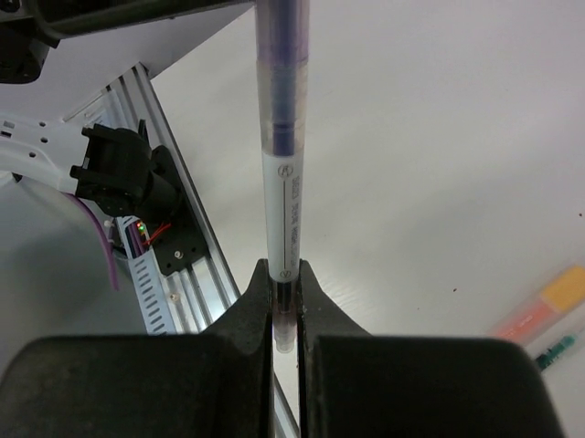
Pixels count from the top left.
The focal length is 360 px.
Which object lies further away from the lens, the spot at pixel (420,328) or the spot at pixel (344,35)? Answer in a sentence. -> Measured from the camera, the farther of the spot at pixel (420,328) and the spot at pixel (344,35) is the spot at pixel (344,35).
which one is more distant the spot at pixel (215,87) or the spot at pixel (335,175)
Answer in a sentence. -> Between the spot at pixel (215,87) and the spot at pixel (335,175), the one lying at greater depth is the spot at pixel (215,87).
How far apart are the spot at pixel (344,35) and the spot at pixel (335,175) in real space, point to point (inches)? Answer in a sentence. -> As the crow flies, the spot at pixel (344,35) to the spot at pixel (335,175) is 8.7 inches.
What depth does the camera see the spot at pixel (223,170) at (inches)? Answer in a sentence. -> From the viewpoint of this photo, the spot at pixel (223,170) is 19.6 inches away.
